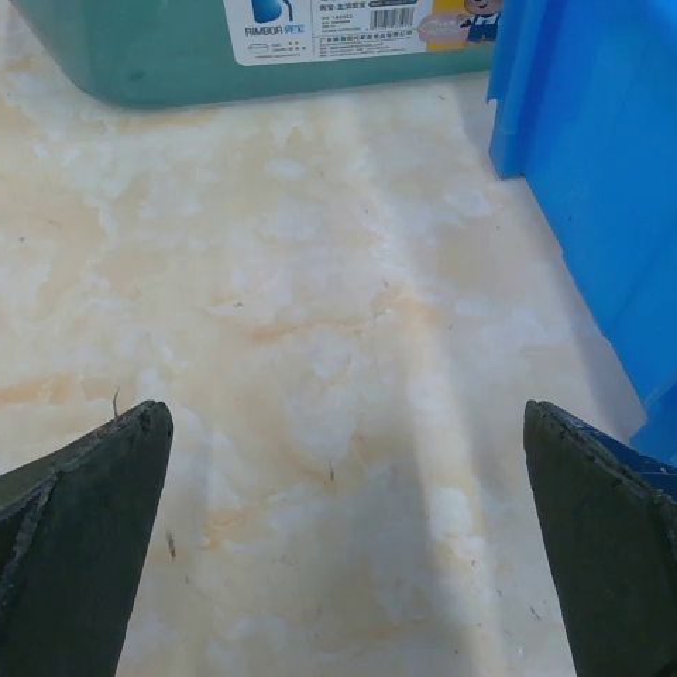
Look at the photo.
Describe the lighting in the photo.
Bright, with soft shadows
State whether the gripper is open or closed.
The gripper is open.
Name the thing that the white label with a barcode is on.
The green plastic container
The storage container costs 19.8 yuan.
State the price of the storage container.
The storage container costs 19.8 yuan.
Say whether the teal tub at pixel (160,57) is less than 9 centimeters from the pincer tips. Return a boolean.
False
